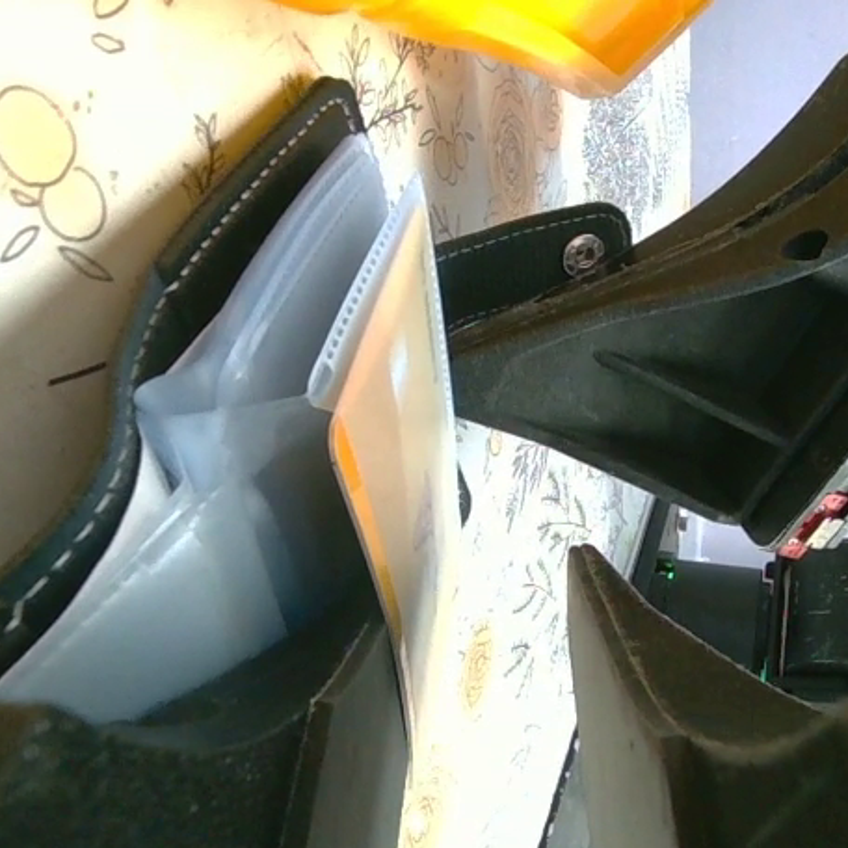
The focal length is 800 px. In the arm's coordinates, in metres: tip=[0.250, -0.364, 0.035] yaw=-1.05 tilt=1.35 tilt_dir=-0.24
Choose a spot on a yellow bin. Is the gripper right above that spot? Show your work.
Yellow bin: pixel (584, 41)
Where the gripper would land: (368, 545)
Offset right in the picture ≈ 0.021 m
Offset up in the picture ≈ 0.099 m
Picture right, in the arm's axes = (cos(yaw), sin(yaw)) = (cos(-1.05), sin(-1.05)) = (0.498, -0.867)
Picture up, in the arm's axes = (-sin(yaw), cos(yaw)) = (0.867, 0.498)
Move = offset right × picture right + offset up × picture up = 0.021 × (0.498, -0.867) + 0.099 × (0.867, 0.498) = (0.096, 0.031) m
Target = tip + move = (0.250, -0.364) + (0.096, 0.031) = (0.346, -0.333) m
Length of the move = √(0.096² + 0.031²) = 0.101 m
Lined up (within 0.02 m)? 0.101 ≥ 0.02, so no
